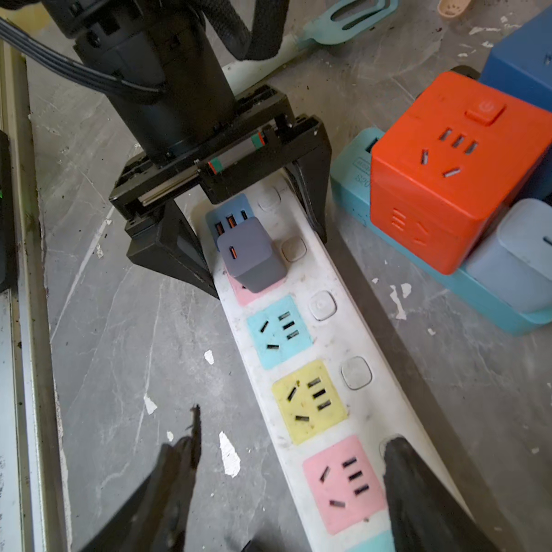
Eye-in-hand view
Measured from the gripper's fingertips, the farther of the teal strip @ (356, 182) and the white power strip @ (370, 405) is the teal strip.
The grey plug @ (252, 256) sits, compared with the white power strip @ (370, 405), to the left in the photo.
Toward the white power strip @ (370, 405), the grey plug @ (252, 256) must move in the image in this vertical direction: down.
